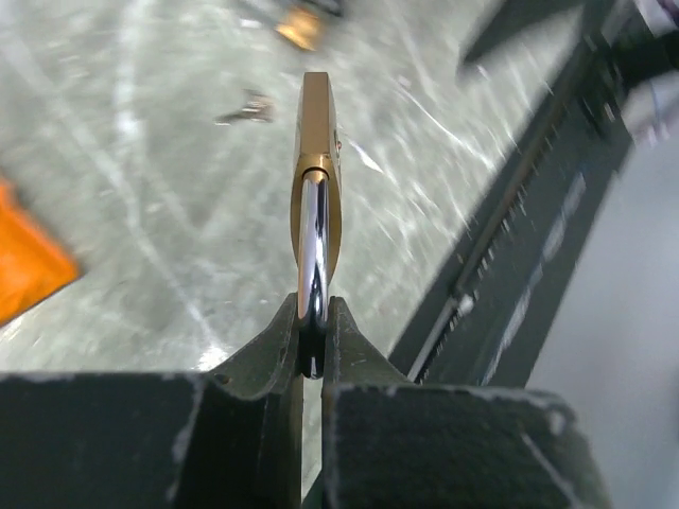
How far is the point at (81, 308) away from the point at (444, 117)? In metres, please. 0.339
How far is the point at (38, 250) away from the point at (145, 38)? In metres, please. 0.156
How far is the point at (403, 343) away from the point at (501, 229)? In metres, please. 0.161
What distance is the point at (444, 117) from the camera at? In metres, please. 0.396
